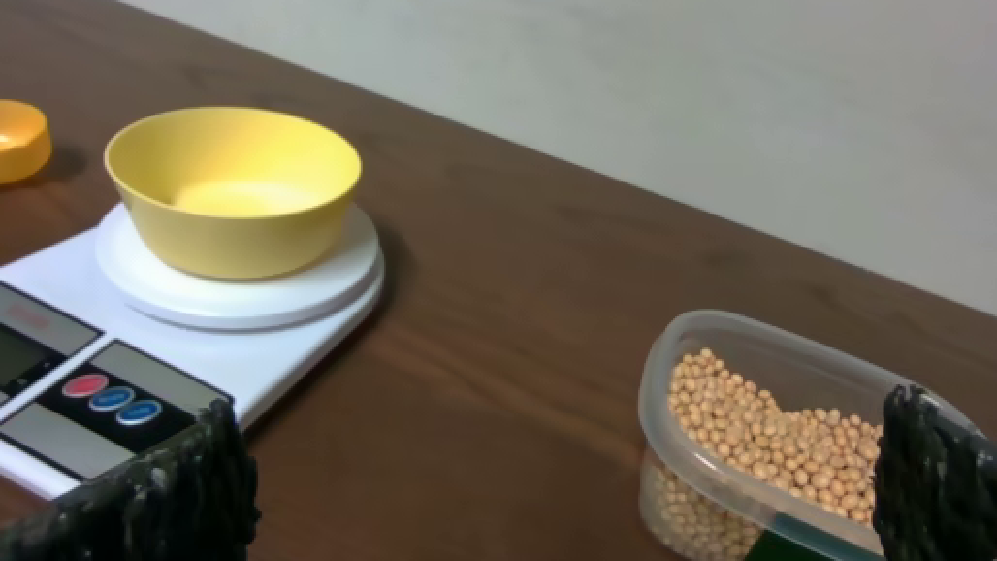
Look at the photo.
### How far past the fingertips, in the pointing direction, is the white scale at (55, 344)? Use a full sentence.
The axial distance from the jaws to the white scale at (55, 344) is 15.8 centimetres.

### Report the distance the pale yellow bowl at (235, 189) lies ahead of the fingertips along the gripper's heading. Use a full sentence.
The approach-axis offset between the TCP and the pale yellow bowl at (235, 189) is 26.2 centimetres.

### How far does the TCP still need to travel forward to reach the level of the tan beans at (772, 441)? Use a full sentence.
Moving straight along its axis, the tool tip reaches the level of the tan beans at (772, 441) after 13.9 centimetres.

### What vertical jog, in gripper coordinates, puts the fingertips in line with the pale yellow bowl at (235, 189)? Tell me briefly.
Go 4.8 centimetres down.

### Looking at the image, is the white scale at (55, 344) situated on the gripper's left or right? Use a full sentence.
To line up with the white scale at (55, 344), the gripper must shift left.

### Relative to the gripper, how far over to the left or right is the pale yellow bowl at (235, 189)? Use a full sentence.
The arm's lateral step to align the jaws with the pale yellow bowl at (235, 189) is 18.1 centimetres to the left.

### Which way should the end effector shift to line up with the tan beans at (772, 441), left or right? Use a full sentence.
Horizontally, the tan beans at (772, 441) are offset from the gripper to the right.

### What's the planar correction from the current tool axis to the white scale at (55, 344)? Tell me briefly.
It's 22.1 centimetres to the left and 8.4 centimetres down.

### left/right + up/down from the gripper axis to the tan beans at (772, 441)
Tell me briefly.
You'd move 9.4 centimetres to the right and 11.8 centimetres down.

